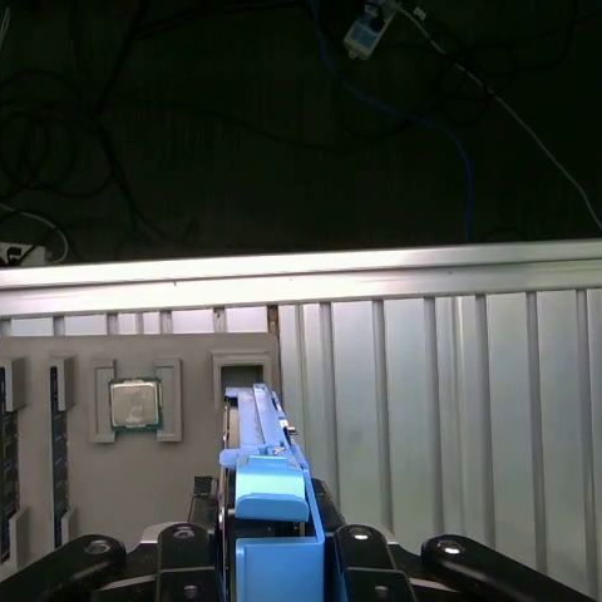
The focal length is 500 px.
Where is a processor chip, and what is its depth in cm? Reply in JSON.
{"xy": [136, 400], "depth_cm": 35.0}
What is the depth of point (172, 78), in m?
1.20
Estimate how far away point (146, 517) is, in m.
0.36
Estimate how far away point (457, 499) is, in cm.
38.0
